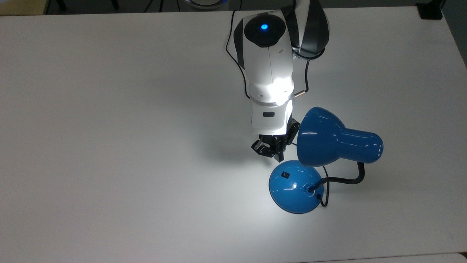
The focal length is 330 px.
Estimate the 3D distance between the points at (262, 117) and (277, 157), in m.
0.202
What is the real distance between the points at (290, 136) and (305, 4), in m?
0.288
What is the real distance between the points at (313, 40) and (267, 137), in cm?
21.8
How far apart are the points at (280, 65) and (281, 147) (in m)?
0.257
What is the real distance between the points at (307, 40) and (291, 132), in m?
0.223
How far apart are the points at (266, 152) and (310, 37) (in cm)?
26.4
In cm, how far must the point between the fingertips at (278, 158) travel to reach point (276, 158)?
2.0
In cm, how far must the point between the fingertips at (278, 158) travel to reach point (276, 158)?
2.0
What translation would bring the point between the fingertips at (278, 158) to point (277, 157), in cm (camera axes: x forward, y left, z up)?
-2.0, 0.7, 0.3
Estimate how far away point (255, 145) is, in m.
0.715
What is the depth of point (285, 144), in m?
0.753
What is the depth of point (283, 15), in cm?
60.4
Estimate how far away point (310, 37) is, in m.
0.601
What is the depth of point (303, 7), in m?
0.603
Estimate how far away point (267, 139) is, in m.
0.704
